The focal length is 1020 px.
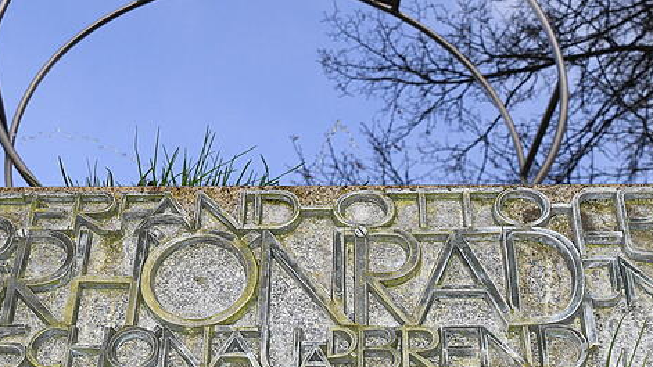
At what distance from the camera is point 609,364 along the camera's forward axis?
6.68ft

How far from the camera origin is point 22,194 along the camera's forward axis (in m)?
2.31

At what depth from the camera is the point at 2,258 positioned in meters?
2.21

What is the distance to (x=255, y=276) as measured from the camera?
7.03ft

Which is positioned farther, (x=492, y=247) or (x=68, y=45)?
(x=68, y=45)

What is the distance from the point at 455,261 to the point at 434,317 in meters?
0.15

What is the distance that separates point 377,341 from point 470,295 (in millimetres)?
217

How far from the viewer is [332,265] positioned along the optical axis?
2.15 meters

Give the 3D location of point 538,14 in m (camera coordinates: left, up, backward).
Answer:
(-0.57, 0.46, -2.75)

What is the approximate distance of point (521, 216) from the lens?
7.32 ft

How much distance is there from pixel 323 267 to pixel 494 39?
3.31 meters

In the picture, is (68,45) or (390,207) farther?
(68,45)

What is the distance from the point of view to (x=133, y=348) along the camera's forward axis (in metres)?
2.07

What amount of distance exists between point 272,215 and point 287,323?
271 millimetres

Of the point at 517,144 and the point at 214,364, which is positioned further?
the point at 517,144

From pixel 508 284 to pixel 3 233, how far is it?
1.11 meters

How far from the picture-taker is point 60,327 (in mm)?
2092

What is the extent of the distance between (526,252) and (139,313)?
2.70ft

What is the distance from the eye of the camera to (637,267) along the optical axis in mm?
2142

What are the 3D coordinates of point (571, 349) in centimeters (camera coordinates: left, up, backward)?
(-49, -33, -205)

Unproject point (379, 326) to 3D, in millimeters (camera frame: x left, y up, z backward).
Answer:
(-106, -288, -2073)
